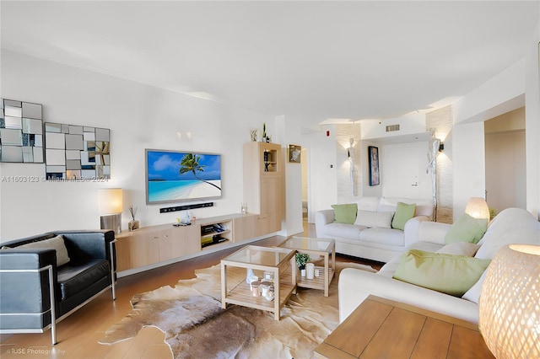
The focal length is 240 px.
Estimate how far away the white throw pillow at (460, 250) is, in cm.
184.5
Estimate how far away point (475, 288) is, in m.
1.157
